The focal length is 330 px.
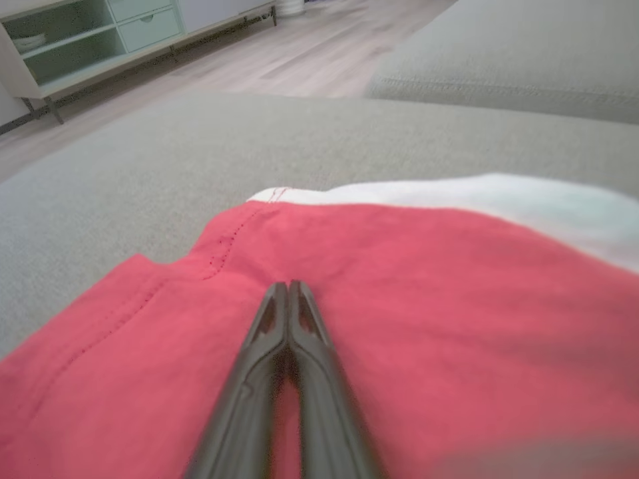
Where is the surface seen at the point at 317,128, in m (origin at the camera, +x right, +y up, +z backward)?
(-0.002, 0.089, -0.274)

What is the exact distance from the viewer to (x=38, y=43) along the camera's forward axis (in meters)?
1.500

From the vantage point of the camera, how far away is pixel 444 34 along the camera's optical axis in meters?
0.532

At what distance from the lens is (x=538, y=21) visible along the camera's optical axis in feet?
1.618

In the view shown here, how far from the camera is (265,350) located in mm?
72

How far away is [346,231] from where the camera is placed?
10.3 centimetres

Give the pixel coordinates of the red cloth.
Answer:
[457, 319]

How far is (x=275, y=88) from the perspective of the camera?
62.93 inches

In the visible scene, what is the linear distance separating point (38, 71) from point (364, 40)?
5.894 ft

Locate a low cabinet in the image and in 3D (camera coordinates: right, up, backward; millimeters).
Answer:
(77, 47), at (-1286, 1032, -1663)

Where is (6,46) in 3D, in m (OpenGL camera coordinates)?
(-1.422, 0.893, -1.361)

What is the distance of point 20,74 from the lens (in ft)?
4.776

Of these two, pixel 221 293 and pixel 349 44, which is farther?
pixel 349 44

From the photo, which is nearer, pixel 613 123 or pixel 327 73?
pixel 613 123

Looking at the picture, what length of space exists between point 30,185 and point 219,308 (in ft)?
1.038

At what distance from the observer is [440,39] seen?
51.9 centimetres

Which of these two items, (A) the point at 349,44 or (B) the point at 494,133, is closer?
(B) the point at 494,133

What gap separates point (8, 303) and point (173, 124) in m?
0.233

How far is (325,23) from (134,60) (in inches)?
58.00
